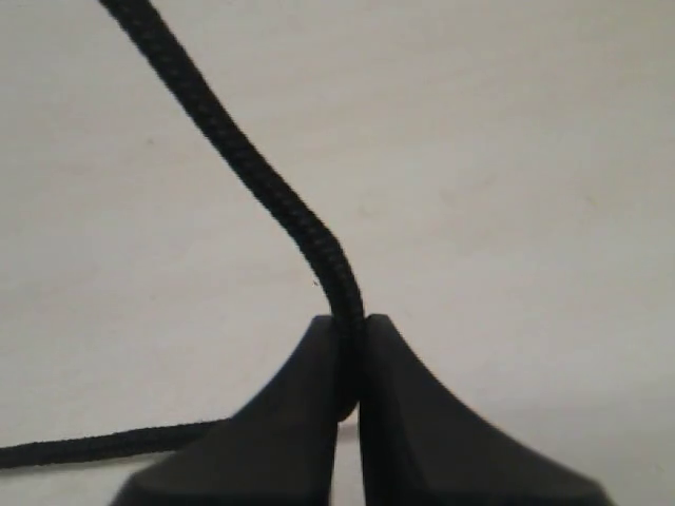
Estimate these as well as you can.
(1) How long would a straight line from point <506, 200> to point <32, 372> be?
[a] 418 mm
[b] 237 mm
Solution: [b]
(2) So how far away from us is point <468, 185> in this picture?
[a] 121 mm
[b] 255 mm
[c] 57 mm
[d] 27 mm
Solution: [b]
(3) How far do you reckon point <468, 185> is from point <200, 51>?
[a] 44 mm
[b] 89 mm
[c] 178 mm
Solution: [c]
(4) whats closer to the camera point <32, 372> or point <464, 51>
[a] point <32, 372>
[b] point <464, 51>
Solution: [a]
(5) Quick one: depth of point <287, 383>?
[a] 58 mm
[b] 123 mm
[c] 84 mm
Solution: [c]
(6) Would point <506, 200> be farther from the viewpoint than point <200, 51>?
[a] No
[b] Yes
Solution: [a]
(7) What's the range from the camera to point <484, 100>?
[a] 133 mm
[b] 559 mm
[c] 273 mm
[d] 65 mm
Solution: [c]
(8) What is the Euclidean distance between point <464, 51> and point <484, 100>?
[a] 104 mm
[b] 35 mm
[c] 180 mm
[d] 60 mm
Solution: [b]
